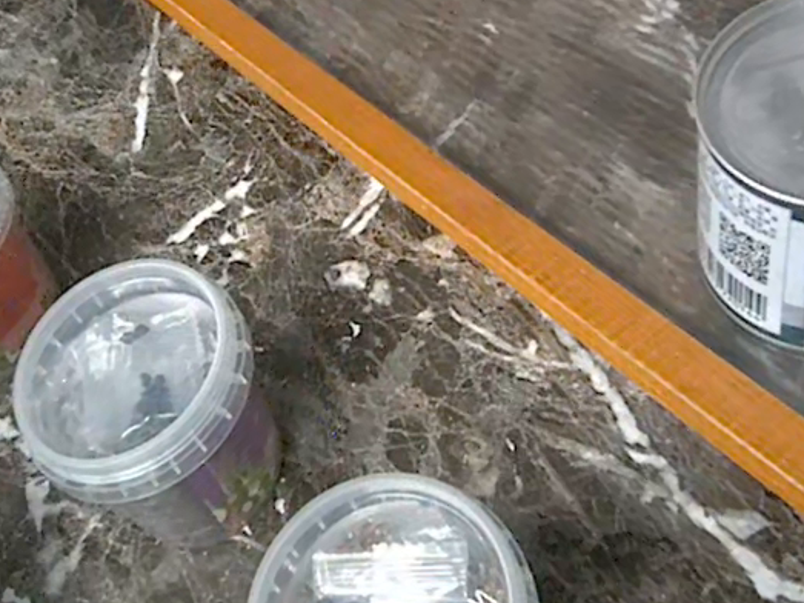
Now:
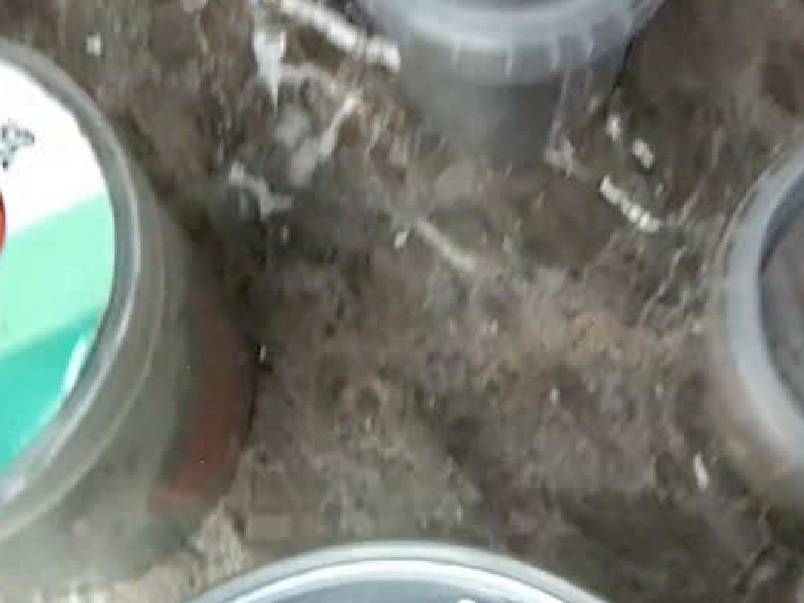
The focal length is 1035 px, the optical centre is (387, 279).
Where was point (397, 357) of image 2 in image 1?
out of view
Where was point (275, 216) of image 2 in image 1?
out of view
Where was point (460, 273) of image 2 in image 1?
out of view
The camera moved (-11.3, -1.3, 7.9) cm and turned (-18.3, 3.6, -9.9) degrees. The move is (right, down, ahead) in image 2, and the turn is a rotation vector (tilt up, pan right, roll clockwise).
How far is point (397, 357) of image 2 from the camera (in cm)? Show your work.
Same point in image 1: out of view, so can't triangulate
Depth by eye ≈ 24.3 cm
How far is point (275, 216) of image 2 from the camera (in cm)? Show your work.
Same point in image 1: out of view, so can't triangulate
Depth by eye ≈ 25.7 cm
